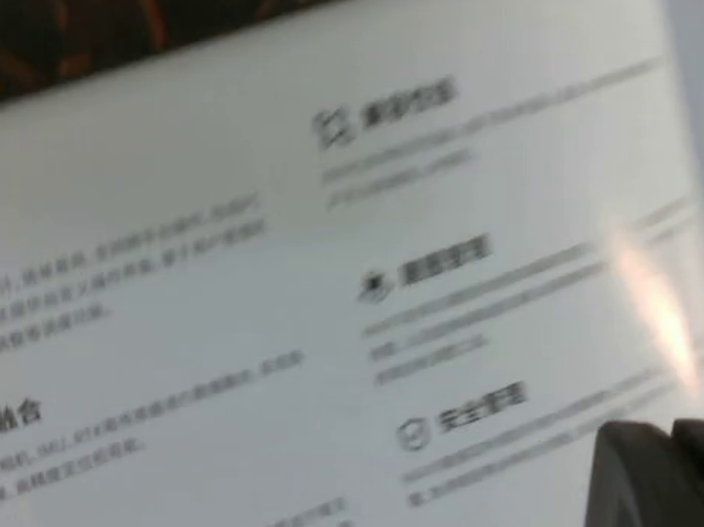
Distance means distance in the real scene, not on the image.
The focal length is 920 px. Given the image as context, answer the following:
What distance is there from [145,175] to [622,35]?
0.389 feet

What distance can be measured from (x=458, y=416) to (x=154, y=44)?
10.2 cm

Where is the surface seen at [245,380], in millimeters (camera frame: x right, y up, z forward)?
(-22, -25, 191)

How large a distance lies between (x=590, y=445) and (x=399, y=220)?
7.0 cm

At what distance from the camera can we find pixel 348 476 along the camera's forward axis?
7.77 inches

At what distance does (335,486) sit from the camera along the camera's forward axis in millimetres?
197

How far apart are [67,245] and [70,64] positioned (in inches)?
1.39

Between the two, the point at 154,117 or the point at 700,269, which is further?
the point at 700,269

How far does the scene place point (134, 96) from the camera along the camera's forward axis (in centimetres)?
18.0

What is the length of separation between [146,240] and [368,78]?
0.06 meters

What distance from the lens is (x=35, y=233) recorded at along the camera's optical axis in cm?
17.7

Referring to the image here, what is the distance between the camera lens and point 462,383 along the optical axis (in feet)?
0.67

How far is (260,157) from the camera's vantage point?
188mm

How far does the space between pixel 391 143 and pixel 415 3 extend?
1.18 inches

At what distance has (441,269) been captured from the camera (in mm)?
201

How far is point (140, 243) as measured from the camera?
183 mm

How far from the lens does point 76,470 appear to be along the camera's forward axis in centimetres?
18.3

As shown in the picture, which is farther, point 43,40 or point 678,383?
point 678,383

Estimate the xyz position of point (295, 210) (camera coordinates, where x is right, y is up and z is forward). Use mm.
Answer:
(-12, 11, 191)

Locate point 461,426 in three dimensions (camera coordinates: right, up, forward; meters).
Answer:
(0.024, -0.036, 0.204)
